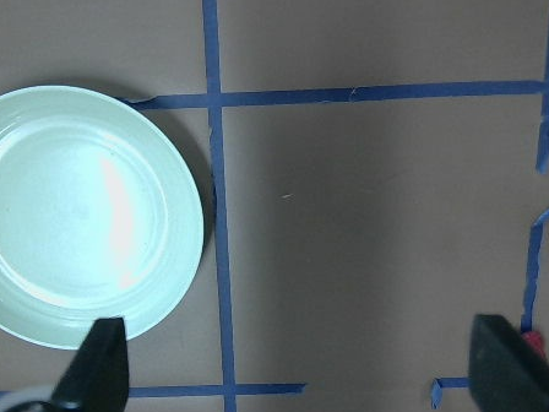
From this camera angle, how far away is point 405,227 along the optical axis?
1.423ft

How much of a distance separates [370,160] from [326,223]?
58mm

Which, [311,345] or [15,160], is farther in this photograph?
[311,345]

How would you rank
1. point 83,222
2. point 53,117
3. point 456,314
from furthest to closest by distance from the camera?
1. point 456,314
2. point 83,222
3. point 53,117

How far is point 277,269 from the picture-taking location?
1.450ft

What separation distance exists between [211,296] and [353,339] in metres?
0.118

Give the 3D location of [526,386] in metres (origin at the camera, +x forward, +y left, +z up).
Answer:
(0.117, -0.050, -0.036)

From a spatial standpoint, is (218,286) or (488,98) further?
(218,286)

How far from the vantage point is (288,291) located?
448 mm

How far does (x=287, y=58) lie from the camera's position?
1.307ft

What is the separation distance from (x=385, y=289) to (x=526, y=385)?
0.334 meters

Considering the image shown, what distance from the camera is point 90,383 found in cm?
11.4

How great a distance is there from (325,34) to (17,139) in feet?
0.756

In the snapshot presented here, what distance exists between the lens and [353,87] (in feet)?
1.328

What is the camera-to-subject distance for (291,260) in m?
0.440

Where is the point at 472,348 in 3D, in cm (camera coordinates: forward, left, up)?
(14.8, -5.0, -3.6)

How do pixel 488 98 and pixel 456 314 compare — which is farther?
pixel 456 314

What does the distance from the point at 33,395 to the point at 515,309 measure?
1.291 feet

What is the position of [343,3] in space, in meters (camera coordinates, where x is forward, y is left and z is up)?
(0.389, -0.047, 0.138)

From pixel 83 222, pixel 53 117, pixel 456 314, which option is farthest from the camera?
pixel 456 314

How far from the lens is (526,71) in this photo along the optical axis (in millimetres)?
404

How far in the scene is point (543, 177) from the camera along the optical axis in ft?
1.393

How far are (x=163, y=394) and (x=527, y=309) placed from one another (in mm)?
298
